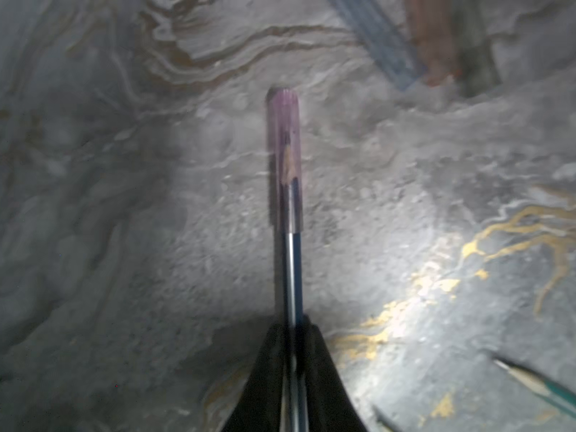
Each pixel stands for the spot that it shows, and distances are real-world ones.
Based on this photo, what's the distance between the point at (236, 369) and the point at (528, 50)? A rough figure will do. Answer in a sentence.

Measured point to point, the point at (236, 369) and the point at (528, 50) are 15 centimetres apart.

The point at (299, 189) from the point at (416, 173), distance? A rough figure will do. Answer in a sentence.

The point at (416, 173) lies at a distance from the point at (299, 189) of about 4 centimetres.

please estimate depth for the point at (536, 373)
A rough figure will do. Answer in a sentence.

Measured from the camera, the point at (536, 373) is 9 centimetres away.

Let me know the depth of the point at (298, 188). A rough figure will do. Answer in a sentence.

The point at (298, 188) is at a depth of 8 centimetres.

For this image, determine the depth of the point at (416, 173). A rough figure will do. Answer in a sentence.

In camera coordinates, the point at (416, 173) has a depth of 8 centimetres.

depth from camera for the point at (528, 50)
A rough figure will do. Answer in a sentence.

The depth of the point at (528, 50) is 7 centimetres.

